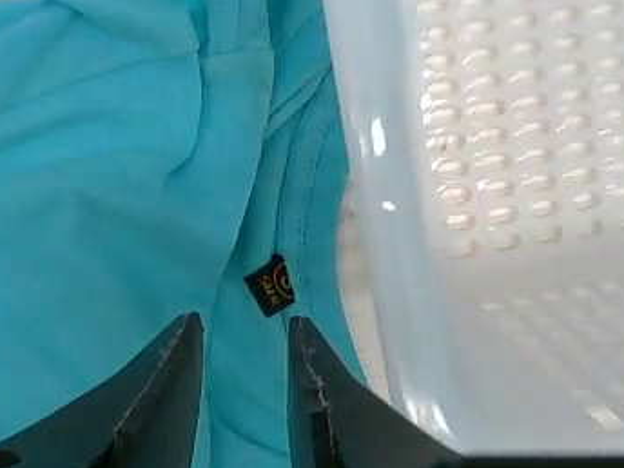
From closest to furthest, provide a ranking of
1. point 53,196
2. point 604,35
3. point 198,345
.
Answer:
1. point 198,345
2. point 53,196
3. point 604,35

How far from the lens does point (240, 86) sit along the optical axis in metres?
0.259

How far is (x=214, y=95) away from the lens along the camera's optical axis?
0.258 metres

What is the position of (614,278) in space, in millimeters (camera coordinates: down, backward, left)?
(17, -269, -112)

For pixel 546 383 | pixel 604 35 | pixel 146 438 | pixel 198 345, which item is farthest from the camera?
pixel 604 35

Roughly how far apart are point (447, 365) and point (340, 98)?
72mm

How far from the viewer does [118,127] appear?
0.254 m

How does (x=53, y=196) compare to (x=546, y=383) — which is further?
(x=53, y=196)

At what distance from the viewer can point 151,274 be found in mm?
258

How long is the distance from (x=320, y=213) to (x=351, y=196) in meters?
0.013

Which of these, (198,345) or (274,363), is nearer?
(198,345)

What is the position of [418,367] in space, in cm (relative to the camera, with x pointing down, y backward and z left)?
(3.2, -17.3, -2.6)

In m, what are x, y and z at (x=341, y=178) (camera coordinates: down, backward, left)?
(-0.020, -0.266, -0.011)

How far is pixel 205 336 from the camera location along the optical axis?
10.17 inches

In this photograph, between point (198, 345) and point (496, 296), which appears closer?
point (198, 345)

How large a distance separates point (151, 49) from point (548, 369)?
17.1 centimetres

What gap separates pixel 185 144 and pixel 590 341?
0.153 metres

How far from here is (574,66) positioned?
273mm

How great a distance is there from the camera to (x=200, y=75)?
25.8 centimetres

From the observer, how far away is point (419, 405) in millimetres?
172

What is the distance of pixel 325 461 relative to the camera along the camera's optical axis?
79mm

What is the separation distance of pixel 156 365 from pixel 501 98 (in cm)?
19.7

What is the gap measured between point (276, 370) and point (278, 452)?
0.103 feet
